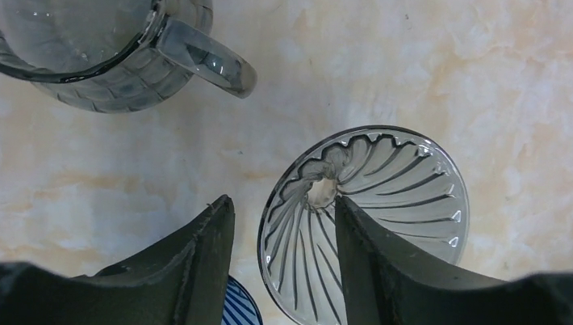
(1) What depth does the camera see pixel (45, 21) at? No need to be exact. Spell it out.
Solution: Eight inches
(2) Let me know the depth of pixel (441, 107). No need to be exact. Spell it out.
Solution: Ten inches
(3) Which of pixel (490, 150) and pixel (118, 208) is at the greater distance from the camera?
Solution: Pixel (490, 150)
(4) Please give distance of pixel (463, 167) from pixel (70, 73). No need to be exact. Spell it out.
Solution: Ten inches
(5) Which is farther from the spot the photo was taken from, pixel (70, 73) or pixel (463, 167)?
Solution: Pixel (463, 167)
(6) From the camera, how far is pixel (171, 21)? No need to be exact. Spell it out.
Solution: Five inches
